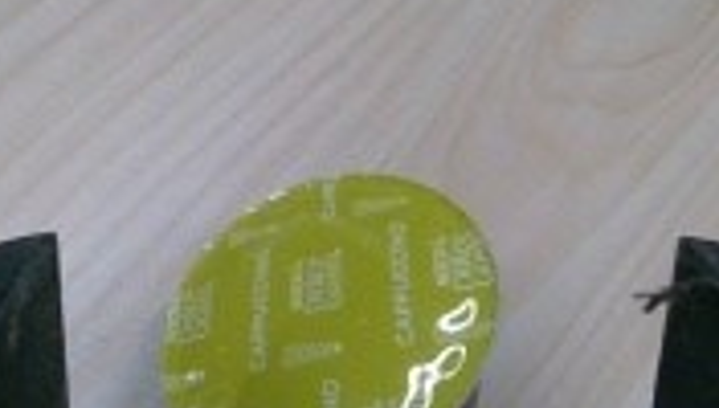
### Say whether the spot at column 569, row 124 is located less than 10 centimetres from the camera that shot this. Reply YES or NO.
NO

### Say whether the spot at column 610, row 340 is located less than 40 centimetres from the camera that shot this. Reply YES or NO.
YES

### Say whether the spot at column 75, row 22 is located less than 30 centimetres from the camera that shot this. Reply YES or NO.
YES

### Say whether the spot at column 381, row 320 is located less than 6 centimetres from the camera that shot this. Reply YES or NO.
NO

### Say whether the spot at column 87, row 136 is located less than 9.8 centimetres from the camera that shot this. Reply YES or NO.
NO

### Say whether the spot at column 614, row 357 is located less than 40 centimetres from the camera that shot this. Reply YES or NO.
YES

### Please report the distance between the lens and the spot at column 373, row 161. Give it in centimetres. Just the number.
19.4

### Estimate the true distance between the spot at column 610, row 340 and the spot at column 381, row 320. Give it in centimetres. Just the number.
6.9

